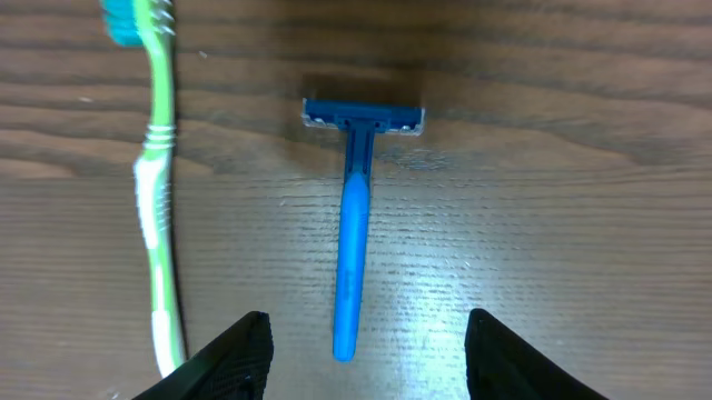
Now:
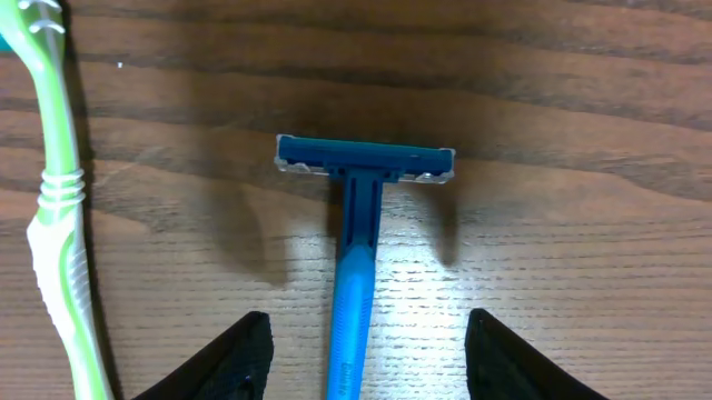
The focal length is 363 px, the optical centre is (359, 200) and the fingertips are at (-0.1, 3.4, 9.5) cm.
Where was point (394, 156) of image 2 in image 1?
[381, 111]
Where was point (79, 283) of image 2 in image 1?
[163, 208]
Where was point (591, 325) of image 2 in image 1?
[542, 257]
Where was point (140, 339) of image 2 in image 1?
[199, 260]
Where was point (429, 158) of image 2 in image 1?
[406, 113]
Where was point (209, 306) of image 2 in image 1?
[250, 233]
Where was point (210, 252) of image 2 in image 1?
[253, 190]
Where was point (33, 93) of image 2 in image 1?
[150, 74]
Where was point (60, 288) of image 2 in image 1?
[151, 209]
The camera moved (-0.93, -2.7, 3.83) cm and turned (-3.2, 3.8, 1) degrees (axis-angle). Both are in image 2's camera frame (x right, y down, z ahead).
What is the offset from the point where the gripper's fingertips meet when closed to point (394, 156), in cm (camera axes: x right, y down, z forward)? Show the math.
Same point in image 1: (381, 111)
Lens distortion: small
Without the rotation = (381, 111) rotated by (3.2, -3.8, -1) degrees = (355, 89)
Parallax in y = 89 - 156 = -67 px
Pixels from centre = 89 - 200 = -111 px
Depth = (focal length × move down - pixels from centre × move ahead) / parallax = (363 × (-2.7) - (-111) × 3.83) / (-67) = (-980.1 - (-425.13)) / (-67) = -554.97 / (-67) = 8.3 cm
Right of the camera = (x - centre x) × depth / focal length = (394 - 359) × 8.3 / 363 = 0.8 cm
Down from the camera = (y - centre y) × depth / focal length = (156 - 200) × 8.3 / 363 = -1.0 cm
Offset = (right, down, depth) - fingertips = (0.8, -1.0, 8.3) - (-0.1, 3.4, 9.5) = (0.9, -4.4, -1.2) cm
Between the fingers? no
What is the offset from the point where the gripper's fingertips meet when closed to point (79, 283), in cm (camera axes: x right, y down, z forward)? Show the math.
Same point in image 1: (163, 208)
Lens distortion: small
Without the rotation = (163, 208) rotated by (3.2, -3.8, -1) degrees = (131, 191)
Parallax in y = 191 - 283 = -92 px
Pixels from centre = 191 - 200 = -9 px
Depth = (focal length × move down - pixels from centre × move ahead) / parallax = (363 × (-2.7) - (-9) × 3.83) / (-92) = (-980.1 - (-34.47)) / (-92) = -945.63 / (-92) = 10.3 cm
Right of the camera ≈ -8.1 cm
Down from the camera ≈ 2.4 cm
Offset = (right, down, depth) - fingertips = (-8.1, 2.4, 10.3) - (-0.1, 3.4, 9.5) = (-8.0, -1.0, 0.8) cm
Between the fingers? no
